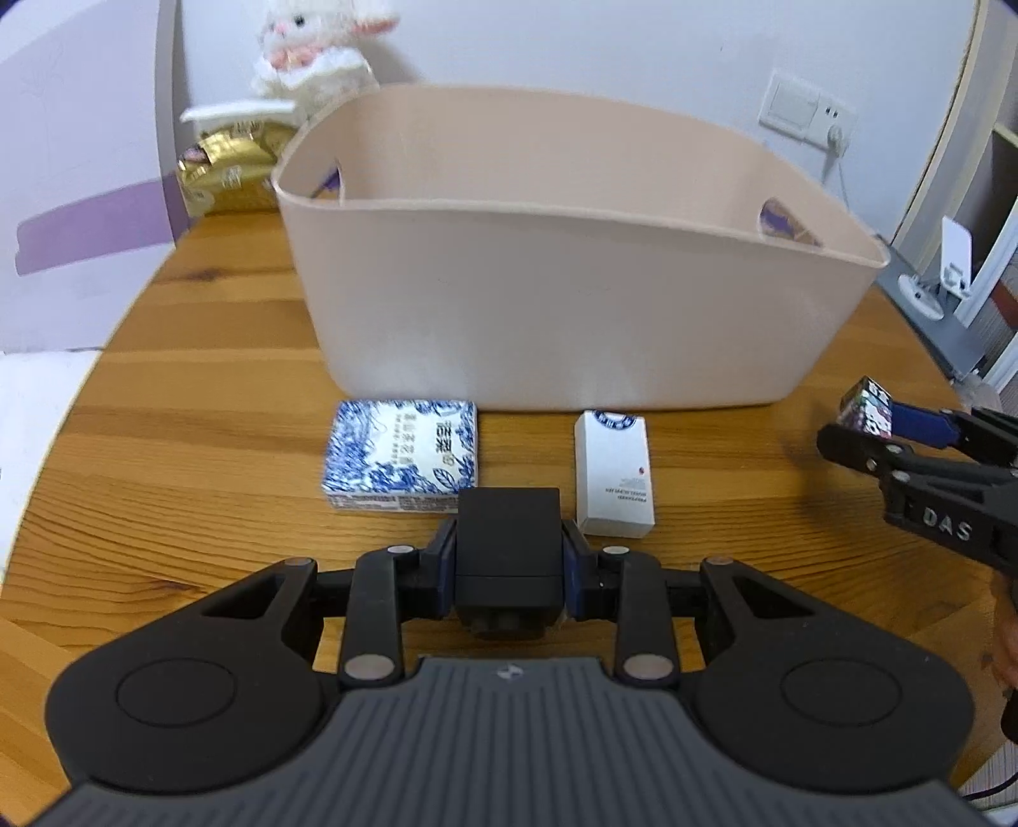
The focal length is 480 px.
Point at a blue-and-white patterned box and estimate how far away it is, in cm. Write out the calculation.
Position in the image: (394, 455)
Opposite edges: (326, 455), (476, 456)
Apparent size = √((476 - 326)² + (456 - 455)²) = 150 px
Real size ≈ 6.4 cm
Depth = focal length × real size / apparent size = 480 × 6.4 / 150 = 20.5 cm
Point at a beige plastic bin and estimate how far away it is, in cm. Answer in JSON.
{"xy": [510, 248], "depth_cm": 14.9}
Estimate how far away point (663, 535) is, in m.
0.204
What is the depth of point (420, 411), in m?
0.206
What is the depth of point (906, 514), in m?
0.132
